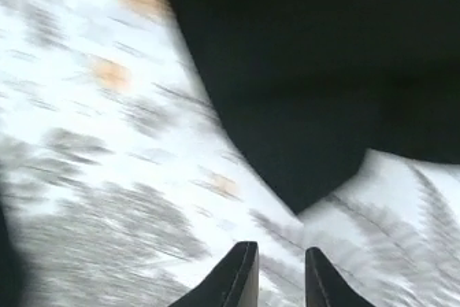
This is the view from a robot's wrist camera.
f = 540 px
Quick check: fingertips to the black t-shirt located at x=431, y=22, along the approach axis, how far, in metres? 0.072 metres or so.
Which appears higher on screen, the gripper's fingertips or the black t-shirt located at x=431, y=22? The black t-shirt located at x=431, y=22 is higher in the camera image.
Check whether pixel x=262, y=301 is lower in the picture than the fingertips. Yep.
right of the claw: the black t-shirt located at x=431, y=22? Yep.
